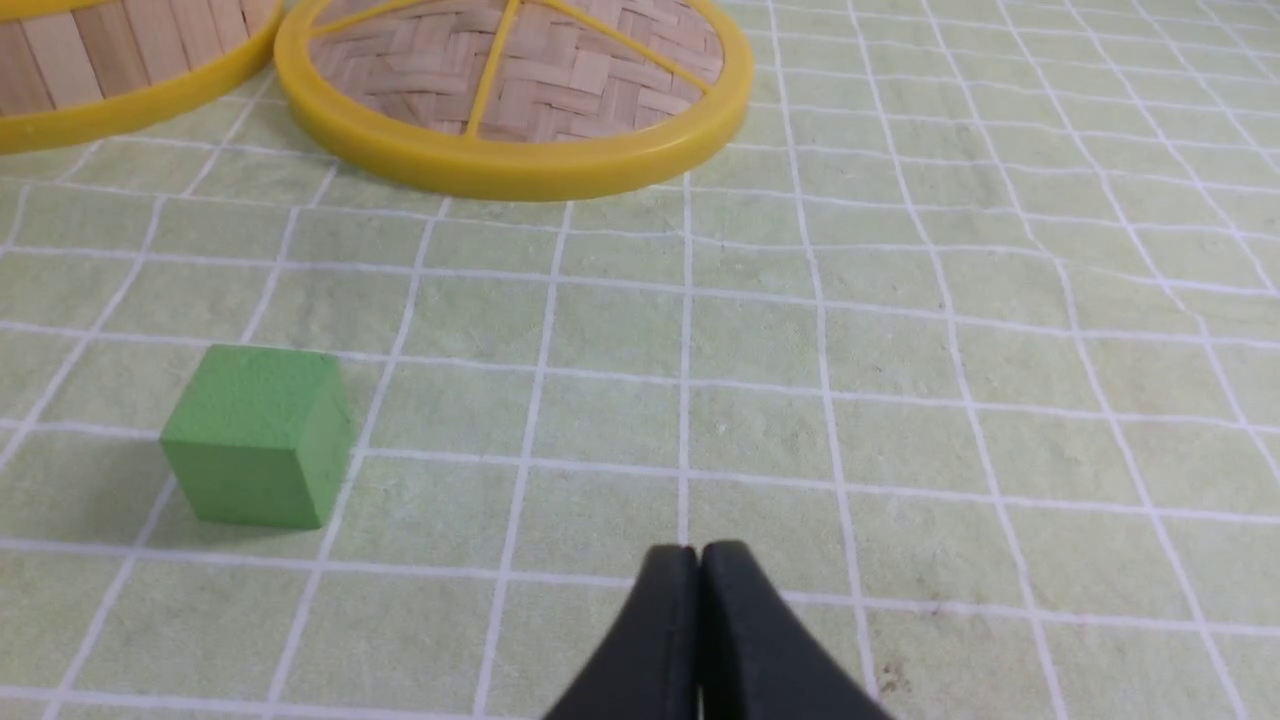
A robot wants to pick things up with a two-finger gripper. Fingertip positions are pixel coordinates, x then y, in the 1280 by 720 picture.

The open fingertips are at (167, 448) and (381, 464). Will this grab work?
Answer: Yes

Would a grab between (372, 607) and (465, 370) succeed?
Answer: No

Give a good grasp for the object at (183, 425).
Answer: [[155, 447], [391, 471]]

